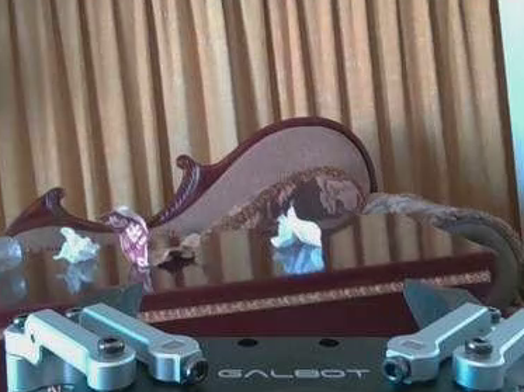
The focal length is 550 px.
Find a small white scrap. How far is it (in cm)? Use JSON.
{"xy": [77, 247], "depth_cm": 100.8}
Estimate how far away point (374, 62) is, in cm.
297.6
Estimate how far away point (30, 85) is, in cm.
284.4
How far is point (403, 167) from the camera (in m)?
2.98
